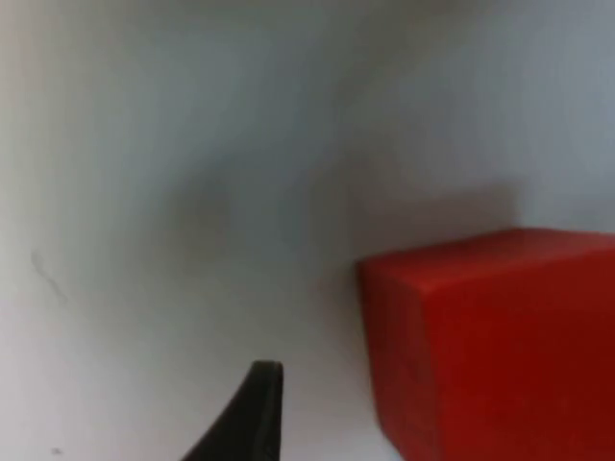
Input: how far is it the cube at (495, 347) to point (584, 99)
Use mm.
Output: roughly 92 mm
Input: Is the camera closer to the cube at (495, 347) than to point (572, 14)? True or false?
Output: true
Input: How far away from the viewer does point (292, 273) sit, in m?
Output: roughly 0.157 m
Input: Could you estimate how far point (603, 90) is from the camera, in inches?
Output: roughly 6.7 in
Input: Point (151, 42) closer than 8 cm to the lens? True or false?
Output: false
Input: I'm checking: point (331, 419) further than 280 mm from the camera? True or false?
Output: false
